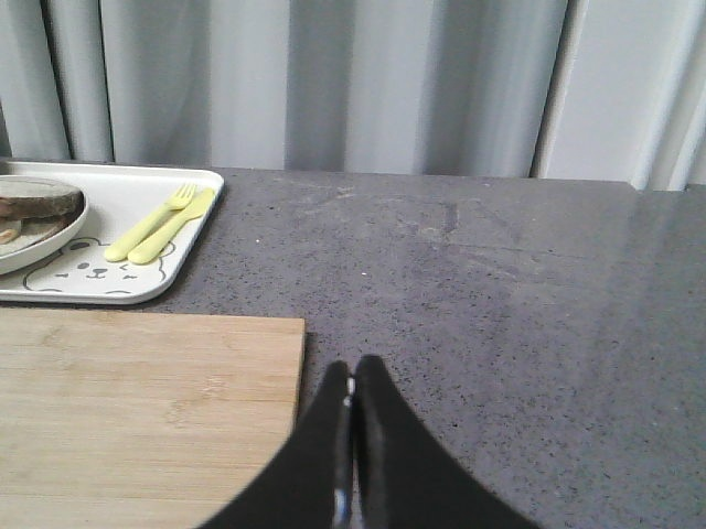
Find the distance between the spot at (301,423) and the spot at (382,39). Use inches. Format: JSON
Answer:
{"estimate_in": 24.6}
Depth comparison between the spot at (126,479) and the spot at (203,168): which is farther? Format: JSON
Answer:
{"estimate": "spot at (203,168)"}
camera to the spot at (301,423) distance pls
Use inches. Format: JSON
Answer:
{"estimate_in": 3.4}
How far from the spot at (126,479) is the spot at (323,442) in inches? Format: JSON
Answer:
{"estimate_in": 9.6}
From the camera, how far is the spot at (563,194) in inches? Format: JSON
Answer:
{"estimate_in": 26.4}
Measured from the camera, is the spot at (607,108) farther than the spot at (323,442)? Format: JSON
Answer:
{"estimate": true}
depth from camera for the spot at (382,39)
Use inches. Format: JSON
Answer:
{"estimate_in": 25.3}
